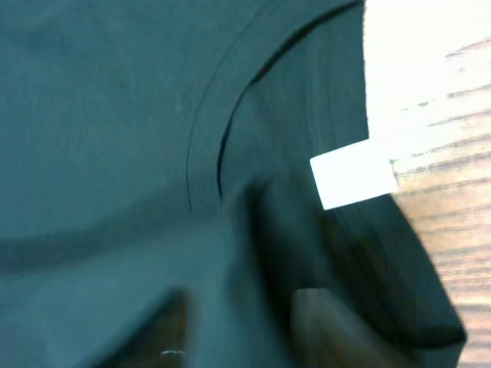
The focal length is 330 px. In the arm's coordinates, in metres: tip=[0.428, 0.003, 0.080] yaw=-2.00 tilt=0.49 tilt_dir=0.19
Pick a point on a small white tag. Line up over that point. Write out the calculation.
Small white tag: at (353, 170)
Spot straight below the gripper: (293, 241)
Error right in the image ≈ 0.030 m
Error up in the image ≈ 0.039 m
Image right, in the arm's axes = (cos(yaw), sin(yaw)) = (cos(-2.00), sin(-2.00)) = (-0.416, -0.909)
Image up, in the arm's axes = (-sin(yaw), cos(yaw)) = (0.909, -0.416)
Move = error right · image right + error up · image up = 0.030 · (-0.416, -0.909) + 0.039 · (0.909, -0.416) = (0.023, -0.043) m
Goal = tip + move = (0.428, 0.003) + (0.023, -0.043) = (0.451, -0.040) m
Length of the move = √(0.023² + (-0.043)²) = 0.049 m
Lined up already (within 0.02 m)? 0.049 ≥ 0.02, so no
